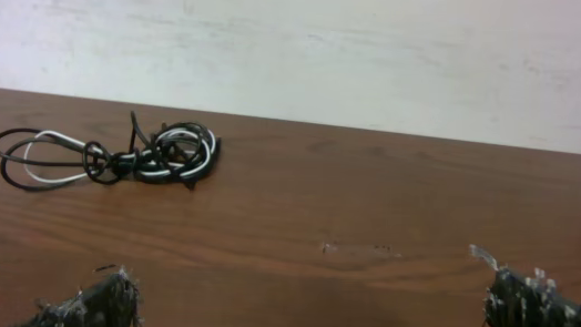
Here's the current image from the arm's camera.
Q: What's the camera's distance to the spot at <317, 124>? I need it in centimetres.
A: 61.9
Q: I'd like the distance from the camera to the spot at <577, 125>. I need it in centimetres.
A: 58.3
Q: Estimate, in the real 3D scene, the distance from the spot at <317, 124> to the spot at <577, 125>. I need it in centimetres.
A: 43.3
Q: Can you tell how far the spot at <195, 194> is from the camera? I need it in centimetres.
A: 41.5
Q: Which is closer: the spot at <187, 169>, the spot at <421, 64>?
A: spot at <187, 169>
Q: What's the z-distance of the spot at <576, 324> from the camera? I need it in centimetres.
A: 6.4
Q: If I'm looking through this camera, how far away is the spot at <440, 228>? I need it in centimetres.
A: 39.5
